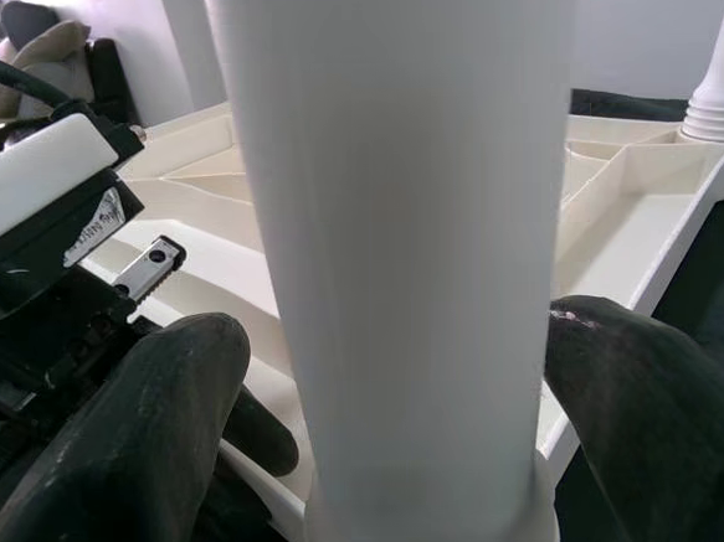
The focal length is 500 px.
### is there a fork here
no

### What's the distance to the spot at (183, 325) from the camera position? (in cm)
8.4

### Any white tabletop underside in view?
yes

